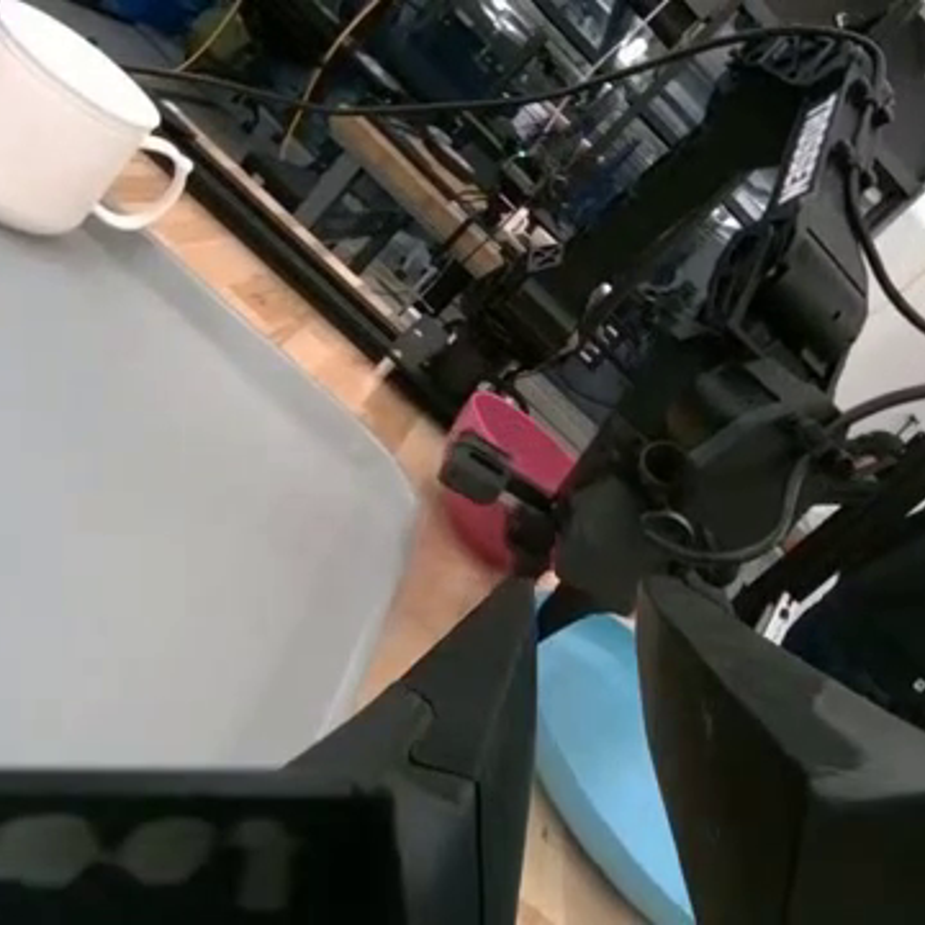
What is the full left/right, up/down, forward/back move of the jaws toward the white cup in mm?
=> left by 256 millimeters, then up by 80 millimeters, then forward by 359 millimeters
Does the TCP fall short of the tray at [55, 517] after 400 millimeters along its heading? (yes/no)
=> no
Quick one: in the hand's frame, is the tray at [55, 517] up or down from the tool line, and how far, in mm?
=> down by 81 millimeters
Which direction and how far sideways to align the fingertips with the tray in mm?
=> left by 205 millimeters
